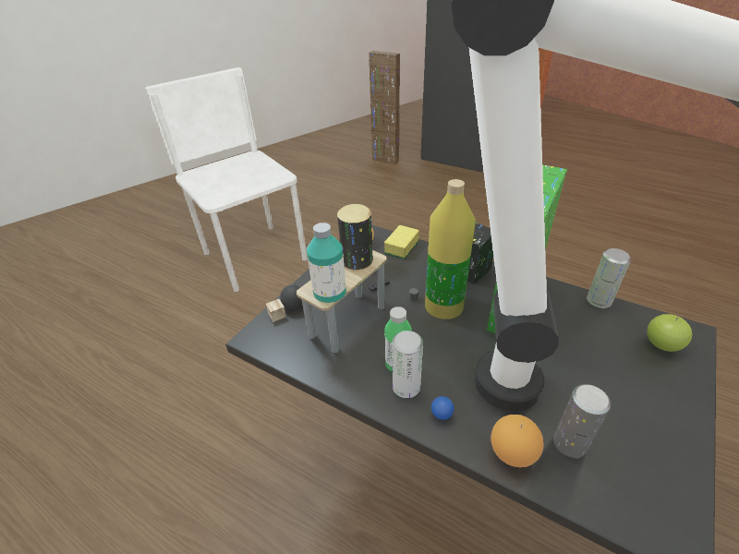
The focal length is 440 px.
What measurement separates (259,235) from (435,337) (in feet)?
5.70

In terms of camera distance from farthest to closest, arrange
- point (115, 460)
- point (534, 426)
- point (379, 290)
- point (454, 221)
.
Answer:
1. point (115, 460)
2. point (379, 290)
3. point (454, 221)
4. point (534, 426)

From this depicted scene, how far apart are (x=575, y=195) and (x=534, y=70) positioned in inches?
97.10

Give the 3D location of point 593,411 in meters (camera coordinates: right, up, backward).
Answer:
(0.326, -0.195, -0.643)

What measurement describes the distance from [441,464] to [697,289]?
4.894 feet

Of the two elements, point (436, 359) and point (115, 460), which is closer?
point (436, 359)

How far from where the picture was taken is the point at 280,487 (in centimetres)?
137.6

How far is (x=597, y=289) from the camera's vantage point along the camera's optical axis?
0.97 metres

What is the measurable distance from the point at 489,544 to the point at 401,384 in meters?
0.76

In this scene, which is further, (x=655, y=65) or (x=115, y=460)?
(x=115, y=460)

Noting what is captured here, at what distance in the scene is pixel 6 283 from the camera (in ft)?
7.26

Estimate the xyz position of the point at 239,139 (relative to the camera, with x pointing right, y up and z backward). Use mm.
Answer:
(-631, 667, -2150)

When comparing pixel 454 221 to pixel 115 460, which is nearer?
pixel 454 221

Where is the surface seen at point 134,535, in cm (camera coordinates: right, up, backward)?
(-68.4, -75.1, -128.5)

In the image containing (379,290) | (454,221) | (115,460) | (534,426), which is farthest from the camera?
(115,460)

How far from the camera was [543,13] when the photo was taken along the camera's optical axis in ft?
1.37

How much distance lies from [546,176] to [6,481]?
1.82 m

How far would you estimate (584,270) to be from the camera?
2130mm

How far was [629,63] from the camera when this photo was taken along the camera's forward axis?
1.558 feet

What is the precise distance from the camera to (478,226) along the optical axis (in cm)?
105.5

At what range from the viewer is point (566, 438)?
703mm

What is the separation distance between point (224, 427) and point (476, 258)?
1.08m

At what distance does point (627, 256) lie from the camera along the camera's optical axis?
0.92 metres
